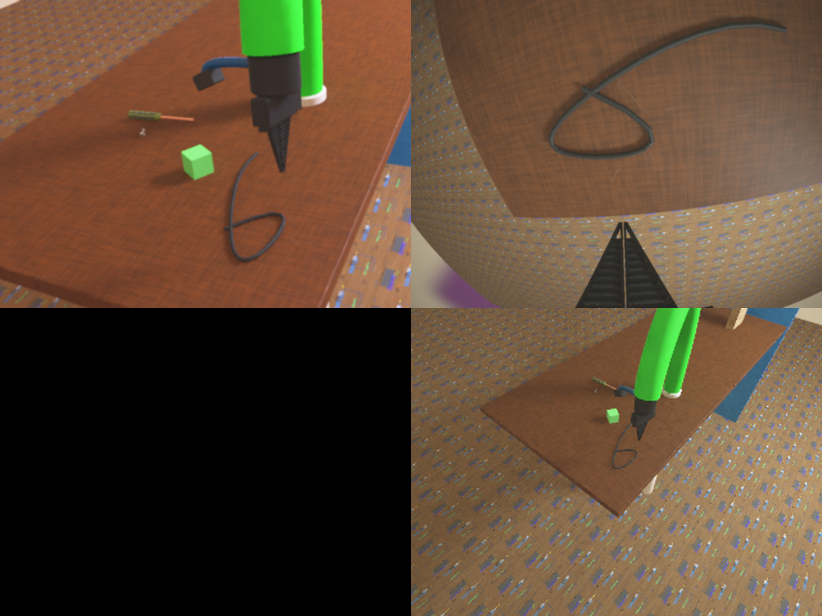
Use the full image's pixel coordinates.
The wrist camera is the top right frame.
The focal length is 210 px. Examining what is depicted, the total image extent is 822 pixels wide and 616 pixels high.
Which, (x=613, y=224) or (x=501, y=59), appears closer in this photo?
(x=501, y=59)

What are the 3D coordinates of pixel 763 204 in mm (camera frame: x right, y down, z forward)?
(1114, 381, 1292)

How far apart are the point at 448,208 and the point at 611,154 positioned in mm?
2633

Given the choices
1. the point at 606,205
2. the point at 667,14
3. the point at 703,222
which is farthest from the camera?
the point at 703,222

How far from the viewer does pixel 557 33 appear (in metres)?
0.179

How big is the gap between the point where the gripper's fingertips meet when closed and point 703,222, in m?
1.513

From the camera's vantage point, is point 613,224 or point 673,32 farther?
point 613,224

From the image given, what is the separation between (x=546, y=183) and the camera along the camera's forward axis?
272mm

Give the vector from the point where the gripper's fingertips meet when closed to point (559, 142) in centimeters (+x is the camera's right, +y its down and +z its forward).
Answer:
(-7.1, -6.4, 9.1)

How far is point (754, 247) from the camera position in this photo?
1.540 m

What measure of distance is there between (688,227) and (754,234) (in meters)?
0.652

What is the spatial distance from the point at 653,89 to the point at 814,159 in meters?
0.252

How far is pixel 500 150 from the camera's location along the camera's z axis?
0.839 ft

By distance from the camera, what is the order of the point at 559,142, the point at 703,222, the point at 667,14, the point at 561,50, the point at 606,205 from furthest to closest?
the point at 703,222 → the point at 606,205 → the point at 559,142 → the point at 561,50 → the point at 667,14

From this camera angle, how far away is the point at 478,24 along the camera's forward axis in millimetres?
176

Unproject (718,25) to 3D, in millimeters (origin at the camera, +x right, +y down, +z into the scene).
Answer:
(93, -117, 153)

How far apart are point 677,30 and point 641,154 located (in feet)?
0.443

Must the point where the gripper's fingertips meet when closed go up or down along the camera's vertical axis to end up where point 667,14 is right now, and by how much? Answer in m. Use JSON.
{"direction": "up", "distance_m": 0.179}

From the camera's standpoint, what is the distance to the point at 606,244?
1676 millimetres

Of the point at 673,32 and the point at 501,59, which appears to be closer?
the point at 673,32

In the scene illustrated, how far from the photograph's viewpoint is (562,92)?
20.9 centimetres

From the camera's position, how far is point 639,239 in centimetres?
159.3

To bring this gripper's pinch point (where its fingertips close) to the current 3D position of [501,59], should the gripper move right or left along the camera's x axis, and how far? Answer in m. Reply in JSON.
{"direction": "left", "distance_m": 0.133}

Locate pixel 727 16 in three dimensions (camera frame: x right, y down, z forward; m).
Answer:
(0.105, -0.130, 0.150)

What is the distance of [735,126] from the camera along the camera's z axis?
20.2 cm

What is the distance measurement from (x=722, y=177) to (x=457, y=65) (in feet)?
1.200

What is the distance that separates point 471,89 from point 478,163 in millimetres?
1534
